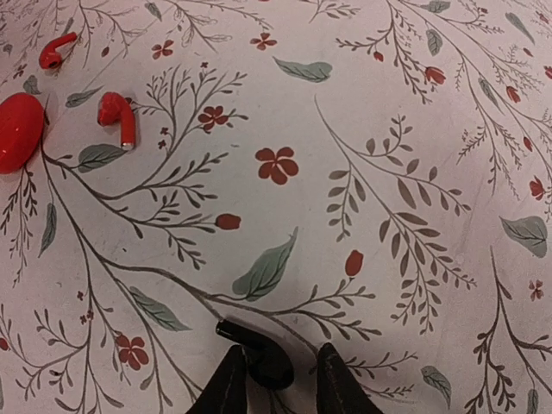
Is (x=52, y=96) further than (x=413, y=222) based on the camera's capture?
Yes

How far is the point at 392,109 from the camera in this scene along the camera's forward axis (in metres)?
0.12

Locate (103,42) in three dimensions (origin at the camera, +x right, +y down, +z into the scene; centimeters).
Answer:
(-10.7, -10.1, 14.1)

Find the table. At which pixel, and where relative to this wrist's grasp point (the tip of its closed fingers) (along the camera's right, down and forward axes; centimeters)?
[414,129], offset (5.8, -8.5, 2.2)

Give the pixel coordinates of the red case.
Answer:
(19, 131)

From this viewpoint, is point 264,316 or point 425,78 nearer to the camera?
point 264,316

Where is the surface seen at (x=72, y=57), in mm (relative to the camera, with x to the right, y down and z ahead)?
(-131, -95, 141)

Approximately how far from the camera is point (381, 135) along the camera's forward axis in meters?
0.12

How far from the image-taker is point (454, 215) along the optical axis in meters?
0.11

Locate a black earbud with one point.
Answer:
[259,352]

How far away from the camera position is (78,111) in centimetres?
12.8

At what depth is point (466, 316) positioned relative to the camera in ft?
0.31

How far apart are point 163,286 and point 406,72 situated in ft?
0.48

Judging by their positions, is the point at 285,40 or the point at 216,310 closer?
the point at 216,310

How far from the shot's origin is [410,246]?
0.10 metres

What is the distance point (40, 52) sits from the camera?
147 mm

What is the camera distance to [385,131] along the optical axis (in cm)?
11.6

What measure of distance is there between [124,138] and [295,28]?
100 mm

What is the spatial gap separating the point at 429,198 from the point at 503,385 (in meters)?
0.09

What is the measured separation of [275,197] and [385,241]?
4.5 centimetres
